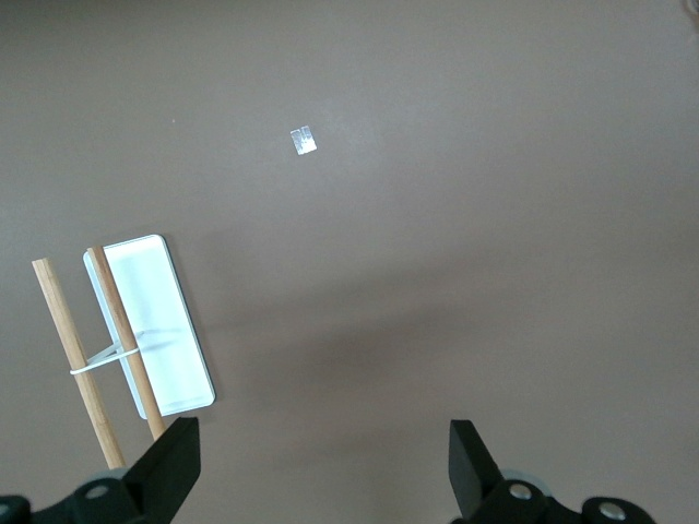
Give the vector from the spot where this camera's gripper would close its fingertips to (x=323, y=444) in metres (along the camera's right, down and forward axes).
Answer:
(-0.030, 0.189, 0.430)

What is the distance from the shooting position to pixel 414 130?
52.4cm

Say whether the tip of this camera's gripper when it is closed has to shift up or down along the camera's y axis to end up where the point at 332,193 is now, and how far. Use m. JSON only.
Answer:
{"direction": "up", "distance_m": 0.155}

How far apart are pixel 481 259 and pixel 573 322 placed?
6.16 inches

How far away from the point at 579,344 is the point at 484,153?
28.9 cm

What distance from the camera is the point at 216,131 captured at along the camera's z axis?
0.522 meters

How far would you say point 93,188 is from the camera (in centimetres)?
53.2

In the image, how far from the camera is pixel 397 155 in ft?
1.734

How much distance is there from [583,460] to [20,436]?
31.40 inches

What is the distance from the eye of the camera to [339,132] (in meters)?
0.523

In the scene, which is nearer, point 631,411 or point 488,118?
point 488,118

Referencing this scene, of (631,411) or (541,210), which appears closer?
(541,210)

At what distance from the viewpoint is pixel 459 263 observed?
0.552 meters

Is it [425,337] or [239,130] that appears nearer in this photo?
[239,130]

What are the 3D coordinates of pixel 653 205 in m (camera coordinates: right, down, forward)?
(0.388, -0.079, 0.541)

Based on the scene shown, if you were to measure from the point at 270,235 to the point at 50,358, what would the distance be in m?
0.347

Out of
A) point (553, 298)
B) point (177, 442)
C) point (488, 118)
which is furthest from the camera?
point (553, 298)

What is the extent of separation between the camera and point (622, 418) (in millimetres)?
591

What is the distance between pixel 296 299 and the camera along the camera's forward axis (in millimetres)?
558

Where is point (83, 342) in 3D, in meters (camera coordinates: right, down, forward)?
(-0.363, 0.102, 0.565)

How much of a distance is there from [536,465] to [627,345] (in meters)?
0.212

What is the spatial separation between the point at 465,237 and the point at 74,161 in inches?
19.85

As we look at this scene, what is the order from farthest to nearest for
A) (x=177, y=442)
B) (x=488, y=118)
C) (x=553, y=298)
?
1. (x=553, y=298)
2. (x=488, y=118)
3. (x=177, y=442)

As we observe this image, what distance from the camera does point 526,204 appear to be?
540mm

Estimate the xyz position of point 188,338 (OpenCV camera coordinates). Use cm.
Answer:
(-21.9, 9.6, 56.2)

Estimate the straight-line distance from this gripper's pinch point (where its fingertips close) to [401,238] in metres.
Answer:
0.401

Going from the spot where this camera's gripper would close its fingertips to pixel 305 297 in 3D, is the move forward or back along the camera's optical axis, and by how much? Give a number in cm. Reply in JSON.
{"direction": "forward", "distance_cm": 39.4}
